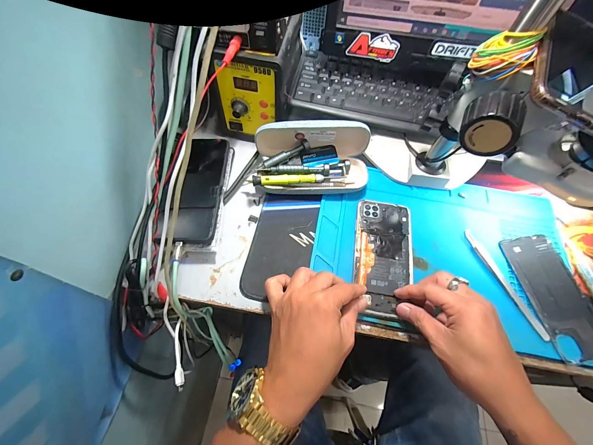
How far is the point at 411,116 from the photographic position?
412 millimetres

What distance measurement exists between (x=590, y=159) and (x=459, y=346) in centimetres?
24.0

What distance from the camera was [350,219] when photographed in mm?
381

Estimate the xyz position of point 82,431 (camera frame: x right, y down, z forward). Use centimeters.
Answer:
(-24.7, 24.1, 31.1)

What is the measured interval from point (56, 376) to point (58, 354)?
0.023m

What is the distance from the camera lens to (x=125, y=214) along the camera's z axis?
1.076 feet

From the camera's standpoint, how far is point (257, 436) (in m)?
0.220

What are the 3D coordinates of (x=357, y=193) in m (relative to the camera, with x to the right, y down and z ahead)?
(0.091, -0.044, 0.402)

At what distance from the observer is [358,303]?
0.994ft

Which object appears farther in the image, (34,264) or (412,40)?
(412,40)

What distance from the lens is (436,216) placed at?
1.269 feet

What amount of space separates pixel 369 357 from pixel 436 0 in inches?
29.08

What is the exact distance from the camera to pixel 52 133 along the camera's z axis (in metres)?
0.227

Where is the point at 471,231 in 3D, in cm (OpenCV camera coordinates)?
(24.3, 1.3, 37.4)

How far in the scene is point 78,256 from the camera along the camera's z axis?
10.60 inches

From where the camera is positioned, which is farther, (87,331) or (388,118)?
(388,118)

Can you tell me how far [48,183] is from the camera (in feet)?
0.755

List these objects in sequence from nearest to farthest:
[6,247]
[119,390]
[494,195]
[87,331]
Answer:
[6,247] → [87,331] → [119,390] → [494,195]

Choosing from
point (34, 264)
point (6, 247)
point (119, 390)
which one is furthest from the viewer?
point (119, 390)

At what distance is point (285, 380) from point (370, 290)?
0.147 meters

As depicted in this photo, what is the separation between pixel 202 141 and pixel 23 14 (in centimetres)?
21.9

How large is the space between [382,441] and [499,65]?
20.25 inches

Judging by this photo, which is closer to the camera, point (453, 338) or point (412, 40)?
point (453, 338)
